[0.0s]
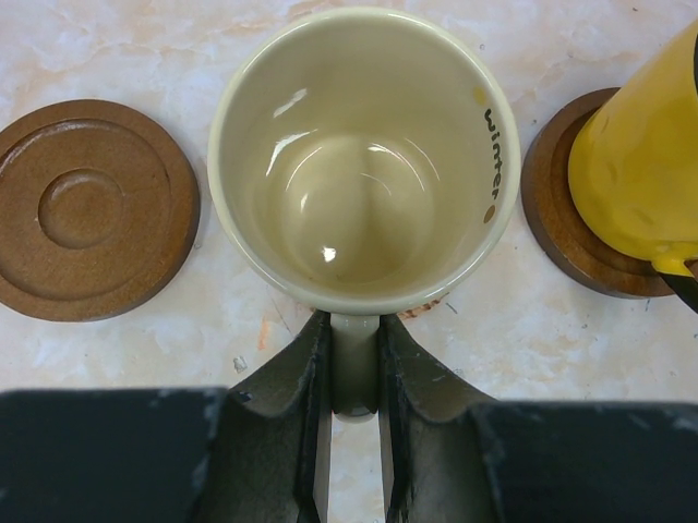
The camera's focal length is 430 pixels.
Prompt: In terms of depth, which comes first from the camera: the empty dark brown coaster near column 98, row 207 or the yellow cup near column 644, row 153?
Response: The nearer one is the yellow cup.

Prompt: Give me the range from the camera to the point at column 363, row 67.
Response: Roughly 0.118m from the viewpoint.

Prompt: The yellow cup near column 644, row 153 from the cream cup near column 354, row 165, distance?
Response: I'd say 0.107m.

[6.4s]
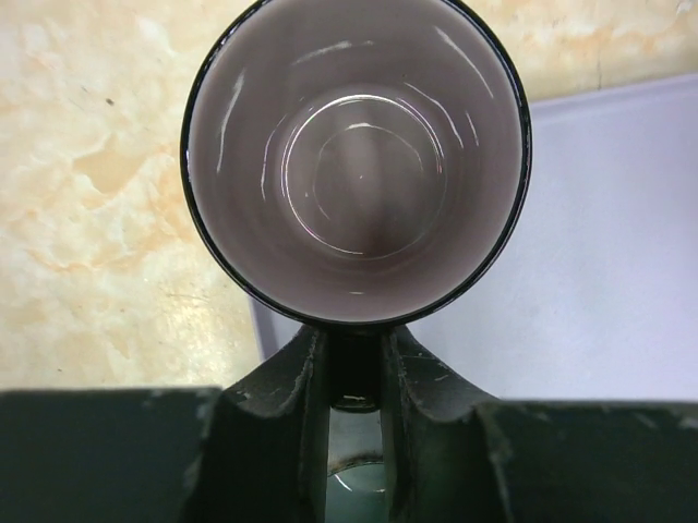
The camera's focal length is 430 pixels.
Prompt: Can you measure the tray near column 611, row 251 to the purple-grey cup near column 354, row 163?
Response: Estimated: 0.170m.

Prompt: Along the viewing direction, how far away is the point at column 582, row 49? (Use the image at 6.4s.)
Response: The camera is 0.227m from the point at column 582, row 49.

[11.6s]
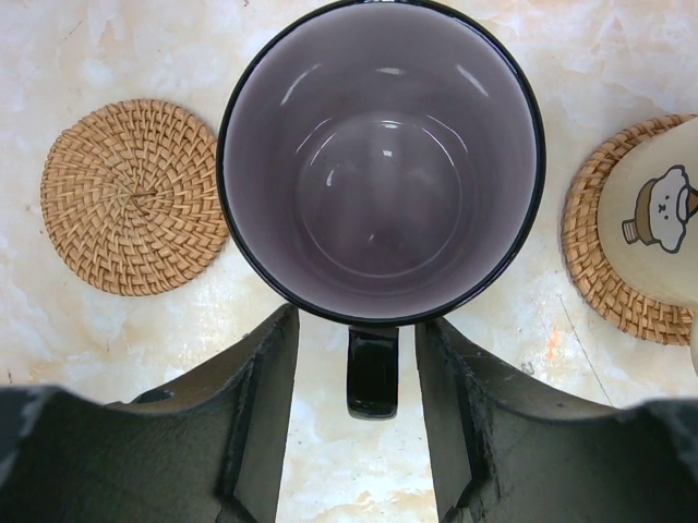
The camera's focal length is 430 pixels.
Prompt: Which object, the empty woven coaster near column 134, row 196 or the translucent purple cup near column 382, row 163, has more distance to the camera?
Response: It would be the empty woven coaster.

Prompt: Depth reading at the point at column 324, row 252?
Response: Maybe 0.153m.

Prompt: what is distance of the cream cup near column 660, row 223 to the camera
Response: It's about 0.149m away.

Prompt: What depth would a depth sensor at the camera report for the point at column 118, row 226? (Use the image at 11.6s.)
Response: About 0.209m.

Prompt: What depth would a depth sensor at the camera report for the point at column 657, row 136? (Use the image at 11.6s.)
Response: Somewhere near 0.179m.

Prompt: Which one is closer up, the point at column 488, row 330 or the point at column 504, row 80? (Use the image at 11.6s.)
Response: The point at column 504, row 80 sits closer.

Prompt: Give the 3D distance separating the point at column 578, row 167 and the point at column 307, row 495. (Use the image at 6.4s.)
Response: That's roughly 0.223m.

